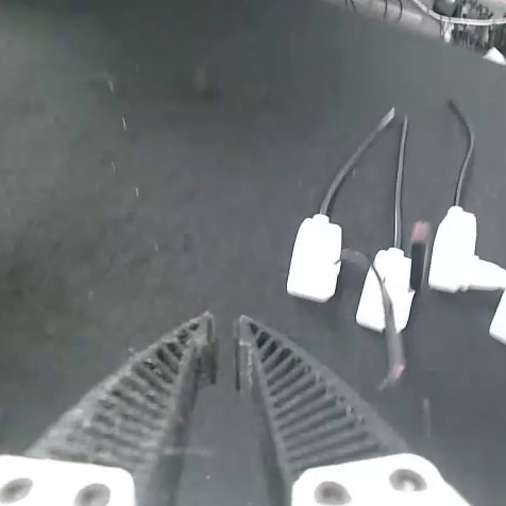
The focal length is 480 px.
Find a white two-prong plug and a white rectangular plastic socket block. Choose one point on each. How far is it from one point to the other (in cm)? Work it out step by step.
White two-prong plug: pixel (457, 271), depth ≈ 32.7 cm
White rectangular plastic socket block: pixel (316, 266), depth ≈ 31.9 cm
Difference in the image plane ≈ 9.6 cm
Depth difference = 32.7 - 31.9 = 0.8 cm
Total distance = √(difference in the image plane² + depth difference²) = √(9.6² + 0.8²) = 9.6 cm
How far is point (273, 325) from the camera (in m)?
0.306
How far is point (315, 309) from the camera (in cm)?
31.4
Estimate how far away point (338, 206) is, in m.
0.342
